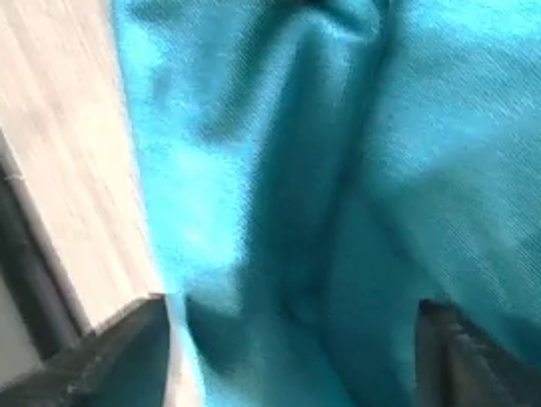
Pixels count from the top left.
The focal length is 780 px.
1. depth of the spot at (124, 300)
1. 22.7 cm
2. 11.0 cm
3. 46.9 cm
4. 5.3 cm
1
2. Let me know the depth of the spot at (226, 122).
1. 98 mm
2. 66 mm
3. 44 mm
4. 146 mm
4
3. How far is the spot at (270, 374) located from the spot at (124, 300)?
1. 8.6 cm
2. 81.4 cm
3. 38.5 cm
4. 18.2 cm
1
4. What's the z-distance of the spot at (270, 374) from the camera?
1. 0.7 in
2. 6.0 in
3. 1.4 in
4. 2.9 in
2
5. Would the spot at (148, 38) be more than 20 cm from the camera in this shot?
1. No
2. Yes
1
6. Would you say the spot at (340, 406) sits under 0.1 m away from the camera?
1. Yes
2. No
2
